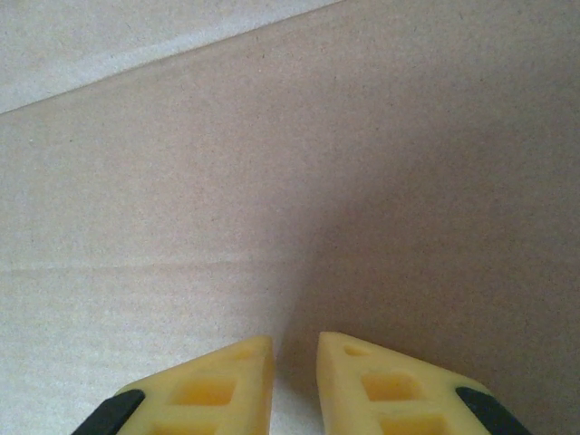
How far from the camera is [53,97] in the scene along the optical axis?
0.477ft

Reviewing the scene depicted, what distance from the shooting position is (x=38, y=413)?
14.0 centimetres

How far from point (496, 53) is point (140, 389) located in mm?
103

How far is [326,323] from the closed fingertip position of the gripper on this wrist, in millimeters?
11

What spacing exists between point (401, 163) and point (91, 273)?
11.5cm

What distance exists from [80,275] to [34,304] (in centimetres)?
3.0

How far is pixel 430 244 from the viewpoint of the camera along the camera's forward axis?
0.086 m

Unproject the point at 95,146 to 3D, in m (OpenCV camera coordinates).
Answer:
(-0.073, -0.028, 0.134)

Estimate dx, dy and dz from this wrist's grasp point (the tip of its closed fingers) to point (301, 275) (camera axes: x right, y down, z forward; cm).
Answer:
(0.1, -2.0, 0.5)

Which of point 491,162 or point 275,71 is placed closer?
point 491,162

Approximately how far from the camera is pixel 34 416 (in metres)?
0.140

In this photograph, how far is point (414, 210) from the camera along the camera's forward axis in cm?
8.7

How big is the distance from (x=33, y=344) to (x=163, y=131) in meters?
0.103

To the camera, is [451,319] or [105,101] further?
[105,101]

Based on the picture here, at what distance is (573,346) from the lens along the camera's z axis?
0.074 metres

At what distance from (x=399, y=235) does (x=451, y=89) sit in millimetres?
37

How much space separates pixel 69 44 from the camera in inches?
5.61

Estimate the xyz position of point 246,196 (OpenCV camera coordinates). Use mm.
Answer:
(-13, -7, 106)

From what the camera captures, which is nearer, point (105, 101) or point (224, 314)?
point (224, 314)

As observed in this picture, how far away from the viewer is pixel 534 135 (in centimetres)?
7.8

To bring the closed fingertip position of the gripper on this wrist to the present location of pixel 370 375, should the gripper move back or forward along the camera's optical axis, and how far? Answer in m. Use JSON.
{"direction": "back", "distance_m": 0.024}

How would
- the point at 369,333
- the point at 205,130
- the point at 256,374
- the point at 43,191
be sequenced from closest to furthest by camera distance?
the point at 256,374 < the point at 369,333 < the point at 205,130 < the point at 43,191

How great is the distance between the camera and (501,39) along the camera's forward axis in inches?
3.20

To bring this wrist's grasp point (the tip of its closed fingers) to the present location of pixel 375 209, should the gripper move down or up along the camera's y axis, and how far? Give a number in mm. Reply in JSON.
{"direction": "up", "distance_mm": 37}

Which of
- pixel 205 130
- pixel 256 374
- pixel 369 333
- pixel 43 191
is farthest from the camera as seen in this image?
pixel 43 191

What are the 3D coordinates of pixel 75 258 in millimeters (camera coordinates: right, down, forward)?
(-82, 14, 135)
